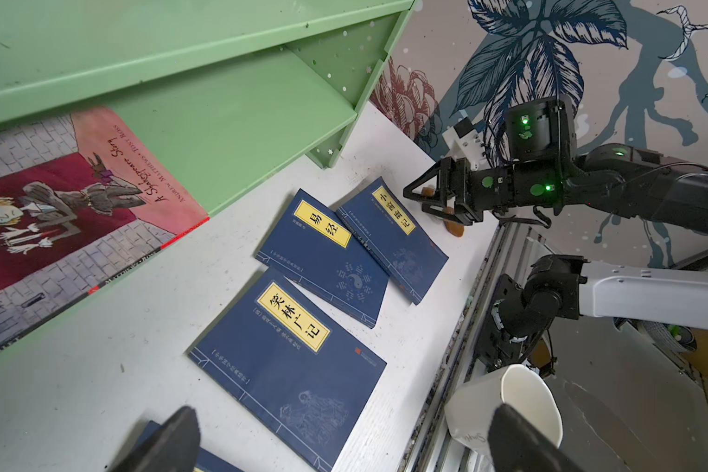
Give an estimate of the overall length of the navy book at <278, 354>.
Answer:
7.3 inches.
